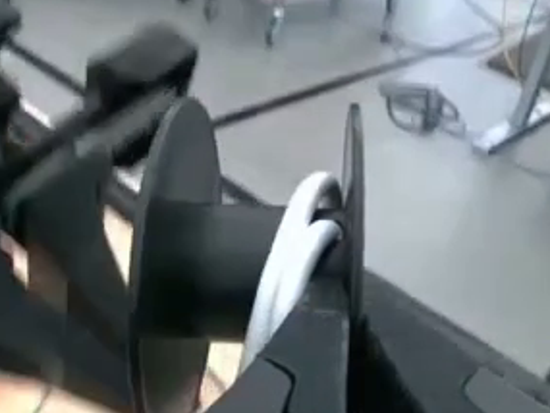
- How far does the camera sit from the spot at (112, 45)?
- ~2.75 m
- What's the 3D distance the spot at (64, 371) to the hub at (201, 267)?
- ~0.07 m
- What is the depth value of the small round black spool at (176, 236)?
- ~0.12 m
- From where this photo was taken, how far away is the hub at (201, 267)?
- ~0.12 m
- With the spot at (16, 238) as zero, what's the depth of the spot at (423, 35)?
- ~3.25 m
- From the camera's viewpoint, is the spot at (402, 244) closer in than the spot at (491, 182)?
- yes
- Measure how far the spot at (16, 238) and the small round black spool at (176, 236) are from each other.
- ~0.07 m
